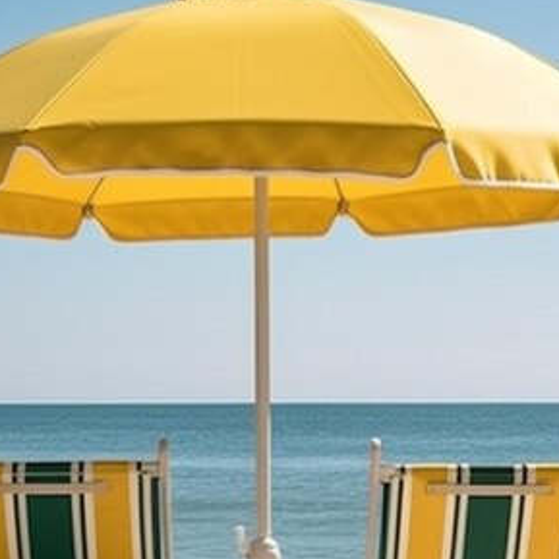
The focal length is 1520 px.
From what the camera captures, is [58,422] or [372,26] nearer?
[372,26]

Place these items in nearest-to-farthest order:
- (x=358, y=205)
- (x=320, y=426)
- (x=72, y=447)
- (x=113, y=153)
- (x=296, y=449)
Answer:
1. (x=113, y=153)
2. (x=358, y=205)
3. (x=296, y=449)
4. (x=72, y=447)
5. (x=320, y=426)

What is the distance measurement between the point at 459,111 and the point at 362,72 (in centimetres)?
26

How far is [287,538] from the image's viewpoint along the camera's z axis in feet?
60.4

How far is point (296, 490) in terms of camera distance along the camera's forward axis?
27303 millimetres

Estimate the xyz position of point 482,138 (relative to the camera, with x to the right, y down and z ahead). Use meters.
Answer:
(0.45, -0.31, 3.37)

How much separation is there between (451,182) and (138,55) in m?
1.78

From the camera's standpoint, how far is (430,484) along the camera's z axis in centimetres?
425

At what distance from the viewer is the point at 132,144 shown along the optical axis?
3281mm

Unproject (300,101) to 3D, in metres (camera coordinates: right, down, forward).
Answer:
(0.05, -0.39, 3.37)

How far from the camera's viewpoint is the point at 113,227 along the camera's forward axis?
567 centimetres

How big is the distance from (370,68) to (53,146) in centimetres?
78

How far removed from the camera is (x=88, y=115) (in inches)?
132

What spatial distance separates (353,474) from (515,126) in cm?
2895

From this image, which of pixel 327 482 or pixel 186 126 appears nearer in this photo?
pixel 186 126

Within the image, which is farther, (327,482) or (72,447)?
(72,447)

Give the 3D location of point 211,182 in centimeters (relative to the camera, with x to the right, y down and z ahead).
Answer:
(-25, -35, 554)

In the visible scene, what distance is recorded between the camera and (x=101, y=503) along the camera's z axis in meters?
4.20

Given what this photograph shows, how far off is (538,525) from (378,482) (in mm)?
483

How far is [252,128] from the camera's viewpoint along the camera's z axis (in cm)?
327

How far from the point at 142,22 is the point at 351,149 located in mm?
907

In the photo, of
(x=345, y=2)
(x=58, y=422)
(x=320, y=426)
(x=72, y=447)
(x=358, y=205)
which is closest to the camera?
(x=345, y=2)

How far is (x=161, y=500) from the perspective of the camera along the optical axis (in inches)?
164
